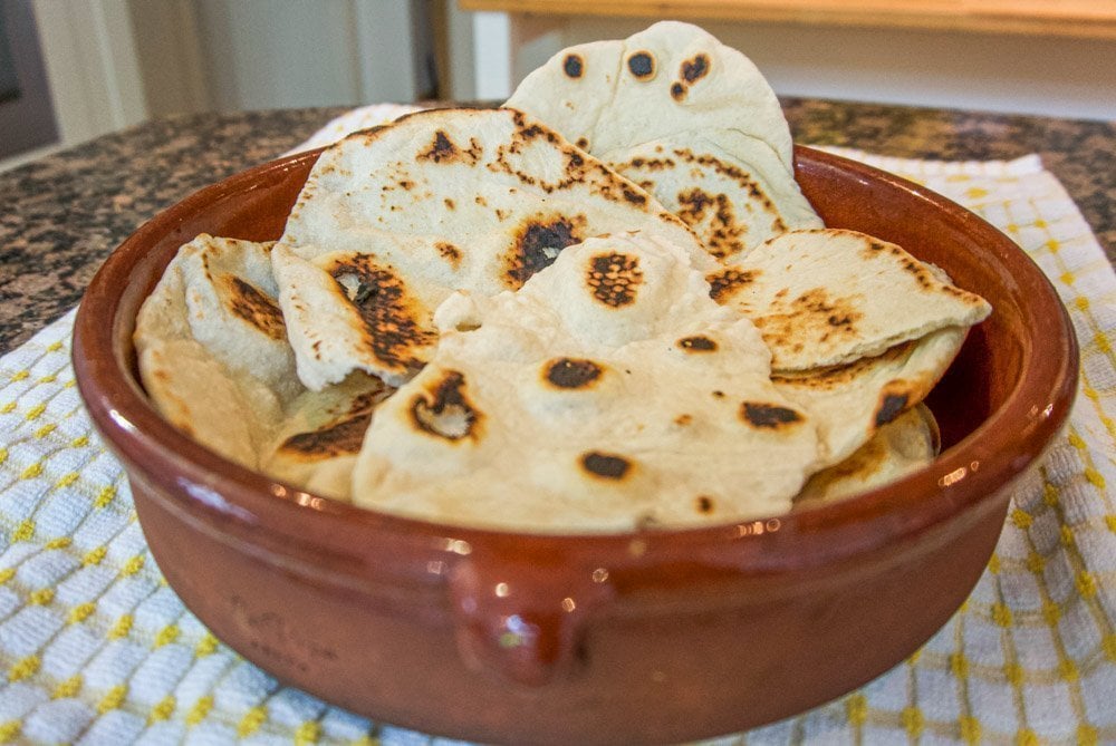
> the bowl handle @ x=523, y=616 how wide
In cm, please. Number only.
3.5
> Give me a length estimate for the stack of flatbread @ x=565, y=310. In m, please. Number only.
0.266
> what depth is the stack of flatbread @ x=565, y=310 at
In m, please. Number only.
0.477
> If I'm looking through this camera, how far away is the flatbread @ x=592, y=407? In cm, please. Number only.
41.5
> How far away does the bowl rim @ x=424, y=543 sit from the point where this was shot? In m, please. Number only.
0.336
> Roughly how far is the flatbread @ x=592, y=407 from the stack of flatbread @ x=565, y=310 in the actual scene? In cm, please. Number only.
7.0
